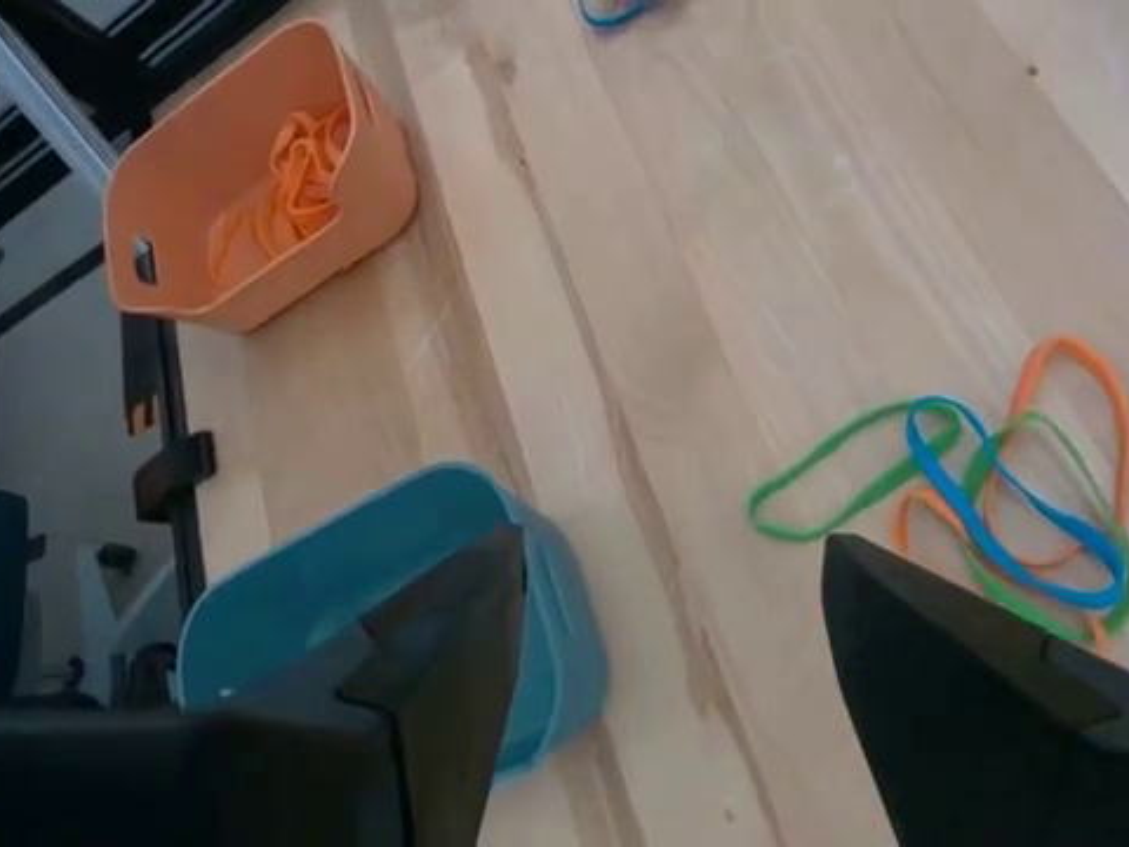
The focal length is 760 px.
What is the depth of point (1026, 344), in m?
0.25
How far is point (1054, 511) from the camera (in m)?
0.23
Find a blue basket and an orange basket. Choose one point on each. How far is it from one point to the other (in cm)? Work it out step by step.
Blue basket: pixel (306, 589), depth ≈ 30.9 cm
Orange basket: pixel (191, 172), depth ≈ 40.4 cm
Gap across the image ≈ 22.6 cm
Depth gap = 40.4 - 30.9 = 9.5 cm
Total distance = √(gap across the image² + depth gap²) = √(22.6² + 9.5²) = 24.5 cm
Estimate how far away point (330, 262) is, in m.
0.37
